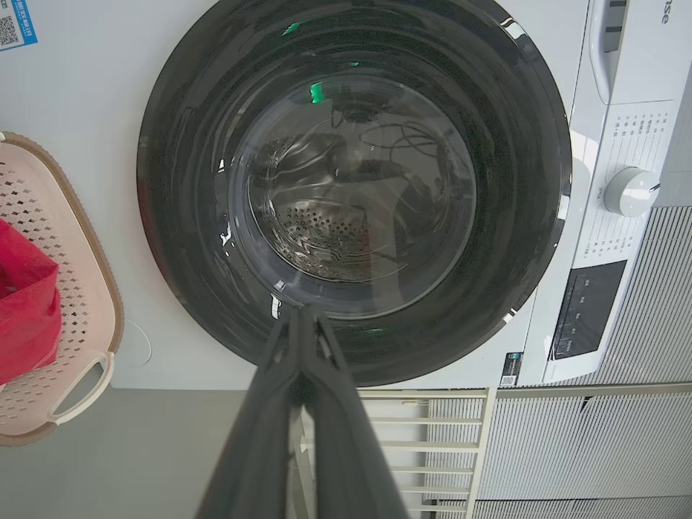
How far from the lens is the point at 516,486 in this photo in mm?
1710

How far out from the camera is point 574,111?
1.129ft

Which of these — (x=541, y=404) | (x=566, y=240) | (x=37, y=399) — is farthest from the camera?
(x=541, y=404)

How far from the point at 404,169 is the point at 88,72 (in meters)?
0.354

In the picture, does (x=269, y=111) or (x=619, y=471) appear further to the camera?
(x=619, y=471)

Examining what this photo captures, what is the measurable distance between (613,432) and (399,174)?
5.763ft

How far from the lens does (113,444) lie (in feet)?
1.868

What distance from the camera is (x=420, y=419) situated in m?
1.464

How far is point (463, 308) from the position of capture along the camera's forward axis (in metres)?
0.428

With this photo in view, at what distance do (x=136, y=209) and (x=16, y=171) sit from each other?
121 mm

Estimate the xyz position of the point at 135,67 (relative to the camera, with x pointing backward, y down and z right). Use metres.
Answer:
(-0.327, -0.195, -0.212)

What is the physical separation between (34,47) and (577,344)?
74.9 centimetres

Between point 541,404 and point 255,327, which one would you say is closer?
point 255,327

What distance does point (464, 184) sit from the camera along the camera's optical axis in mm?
397

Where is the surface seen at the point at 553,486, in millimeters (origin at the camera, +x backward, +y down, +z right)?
(-1709, 1059, 961)

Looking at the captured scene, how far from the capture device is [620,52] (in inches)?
12.93

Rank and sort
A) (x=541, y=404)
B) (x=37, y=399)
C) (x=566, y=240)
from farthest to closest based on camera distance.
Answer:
(x=541, y=404) → (x=566, y=240) → (x=37, y=399)

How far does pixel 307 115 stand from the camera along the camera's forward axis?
37.5 centimetres

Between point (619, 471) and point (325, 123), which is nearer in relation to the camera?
point (325, 123)

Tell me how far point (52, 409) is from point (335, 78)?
44.8cm

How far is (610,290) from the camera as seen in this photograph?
47.2 centimetres

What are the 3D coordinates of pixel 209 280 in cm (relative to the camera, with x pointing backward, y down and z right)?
(-40.5, 2.6, -16.2)

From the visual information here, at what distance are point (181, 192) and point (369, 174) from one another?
213 millimetres
